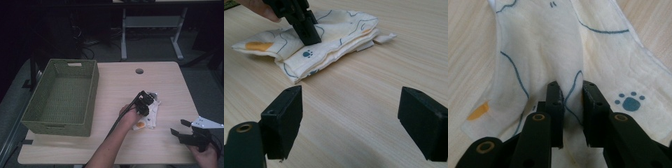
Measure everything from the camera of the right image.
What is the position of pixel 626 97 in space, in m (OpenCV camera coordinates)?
(0.043, 0.009, 0.098)

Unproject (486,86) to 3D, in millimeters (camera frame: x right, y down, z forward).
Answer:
(-52, 2, 107)

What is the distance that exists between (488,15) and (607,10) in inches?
3.59

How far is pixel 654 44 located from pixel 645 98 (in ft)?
0.153

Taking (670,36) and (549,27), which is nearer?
(549,27)

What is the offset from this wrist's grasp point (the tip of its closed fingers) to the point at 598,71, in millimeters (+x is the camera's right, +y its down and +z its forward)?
(17, -15, -16)

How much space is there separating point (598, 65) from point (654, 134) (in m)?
0.056

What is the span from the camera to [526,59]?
98 mm

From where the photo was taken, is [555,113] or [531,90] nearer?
[555,113]

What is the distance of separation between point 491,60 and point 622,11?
10.4cm

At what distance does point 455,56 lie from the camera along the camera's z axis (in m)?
0.115

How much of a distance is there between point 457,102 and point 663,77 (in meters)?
0.158

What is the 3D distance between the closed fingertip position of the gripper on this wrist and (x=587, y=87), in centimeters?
2.5

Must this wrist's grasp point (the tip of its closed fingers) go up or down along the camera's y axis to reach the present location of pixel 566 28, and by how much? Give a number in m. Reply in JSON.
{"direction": "up", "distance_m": 0.042}

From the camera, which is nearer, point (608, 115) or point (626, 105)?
point (608, 115)

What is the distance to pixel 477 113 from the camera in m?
0.097

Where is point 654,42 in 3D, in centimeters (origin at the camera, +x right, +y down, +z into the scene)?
(7.1, -3.1, 11.5)

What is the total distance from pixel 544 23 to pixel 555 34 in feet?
0.035

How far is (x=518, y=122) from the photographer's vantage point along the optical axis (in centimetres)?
9.9

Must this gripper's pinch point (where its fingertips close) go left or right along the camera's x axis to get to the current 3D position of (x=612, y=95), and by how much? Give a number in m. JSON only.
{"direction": "right", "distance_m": 0.027}

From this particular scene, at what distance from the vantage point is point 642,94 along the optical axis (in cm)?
9.7

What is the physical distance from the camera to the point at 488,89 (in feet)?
0.333

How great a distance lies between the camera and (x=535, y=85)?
0.100 meters

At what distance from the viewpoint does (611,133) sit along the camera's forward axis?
0.224 feet

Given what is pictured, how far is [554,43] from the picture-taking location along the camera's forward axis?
9.4cm
